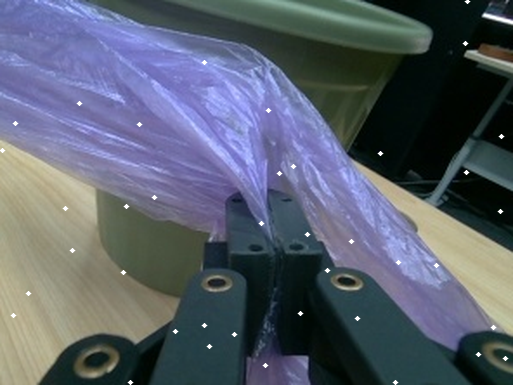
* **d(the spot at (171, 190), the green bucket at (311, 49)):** 0.09 metres
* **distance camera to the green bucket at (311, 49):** 0.16 metres
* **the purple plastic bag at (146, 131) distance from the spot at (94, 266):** 0.18 metres
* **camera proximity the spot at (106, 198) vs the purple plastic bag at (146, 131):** the purple plastic bag at (146, 131)
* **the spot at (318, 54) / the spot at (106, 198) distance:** 0.16 metres
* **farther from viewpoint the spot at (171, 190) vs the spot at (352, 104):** the spot at (352, 104)
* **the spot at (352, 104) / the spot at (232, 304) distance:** 0.15 metres
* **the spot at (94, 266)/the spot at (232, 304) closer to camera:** the spot at (232, 304)
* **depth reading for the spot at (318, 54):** 0.16 metres
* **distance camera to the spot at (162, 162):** 0.12 metres
